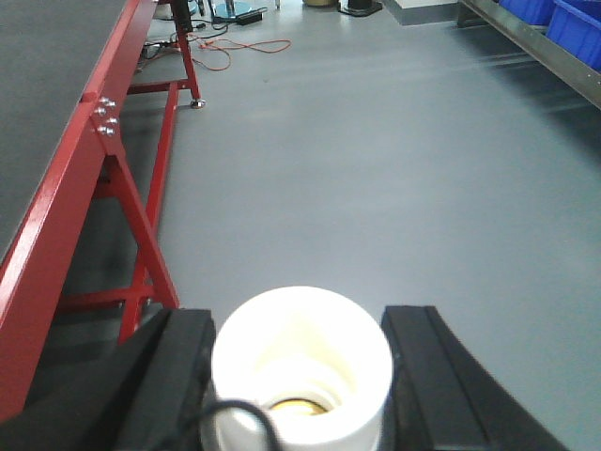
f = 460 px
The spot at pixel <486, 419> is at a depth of 0.08 m.
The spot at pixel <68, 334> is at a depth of 1.43 m.
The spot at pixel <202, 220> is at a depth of 1.80 m.
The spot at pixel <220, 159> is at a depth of 2.08 m.
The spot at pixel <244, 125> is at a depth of 2.28 m.
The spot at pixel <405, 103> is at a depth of 2.35 m.
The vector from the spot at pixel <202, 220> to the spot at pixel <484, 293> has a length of 1.03 m.
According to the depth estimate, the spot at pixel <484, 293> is 1.49 m from the camera.
